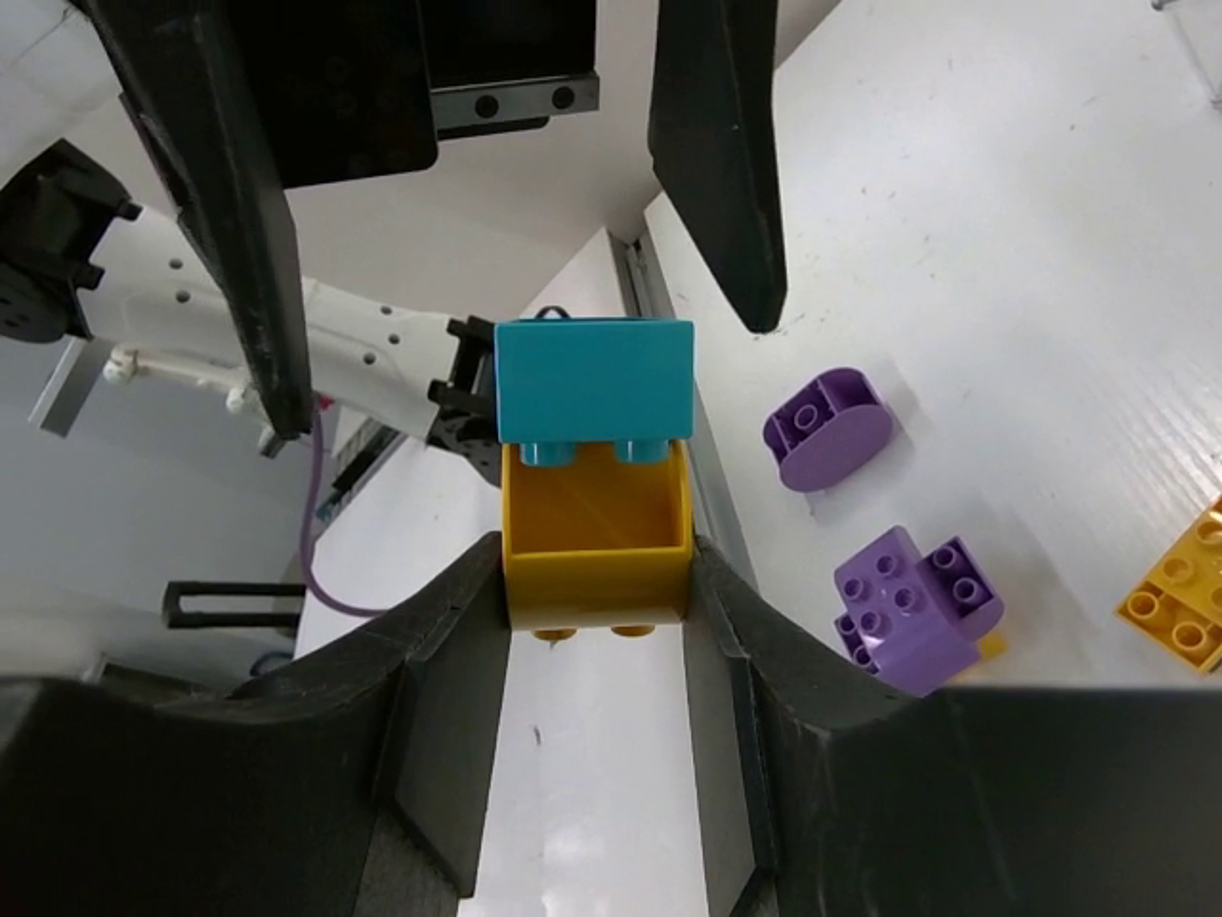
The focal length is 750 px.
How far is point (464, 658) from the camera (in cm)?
9.9
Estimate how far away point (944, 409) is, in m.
0.367
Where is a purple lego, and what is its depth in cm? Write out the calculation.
Location: (833, 425)
Edge pixels: (780, 465), (874, 394)
Size in pixels = sqrt((874 - 780)^2 + (465 - 394)^2) = 118 px
Actual size ≈ 6.0 cm
Depth = focal length * actual size / size in pixels = 750 * 6.0 / 118 = 38.1 cm
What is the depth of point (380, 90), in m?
0.168
